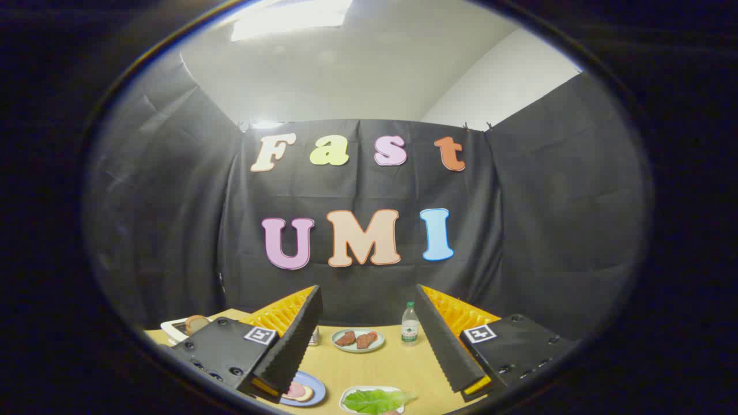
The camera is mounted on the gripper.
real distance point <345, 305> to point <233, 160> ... 51.7 in
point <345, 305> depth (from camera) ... 34.0 in
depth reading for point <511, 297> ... 28.8 in
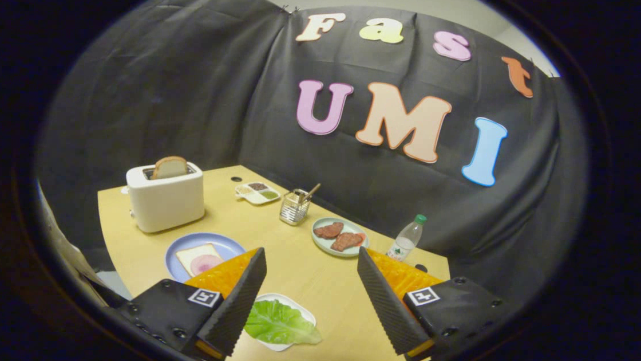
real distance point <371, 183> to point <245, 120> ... 35.0 in
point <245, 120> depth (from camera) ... 42.8 in
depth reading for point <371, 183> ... 31.8 in
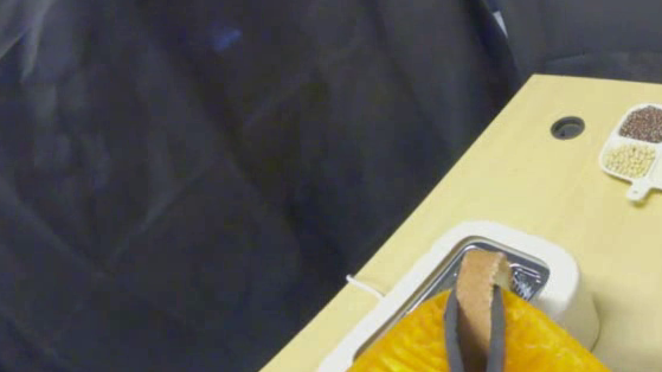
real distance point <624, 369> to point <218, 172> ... 25.8 in
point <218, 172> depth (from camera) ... 26.4 in
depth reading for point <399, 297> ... 10.9 in
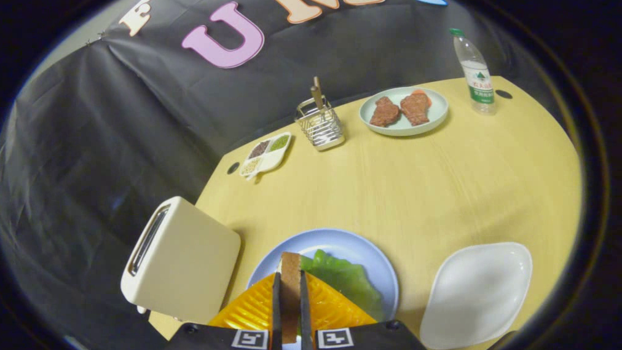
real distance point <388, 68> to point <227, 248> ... 28.5 in
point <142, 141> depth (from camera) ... 26.9 in
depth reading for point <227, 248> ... 12.1 in
